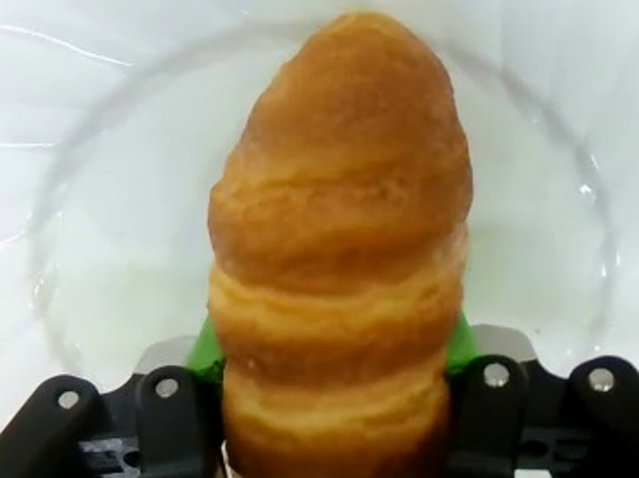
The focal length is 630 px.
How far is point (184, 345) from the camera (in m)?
0.112
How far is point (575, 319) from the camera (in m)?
0.126
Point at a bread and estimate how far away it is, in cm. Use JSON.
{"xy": [342, 194], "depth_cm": 9.2}
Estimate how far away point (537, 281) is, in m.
0.122
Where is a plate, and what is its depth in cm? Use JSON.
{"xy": [87, 77], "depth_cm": 10.5}
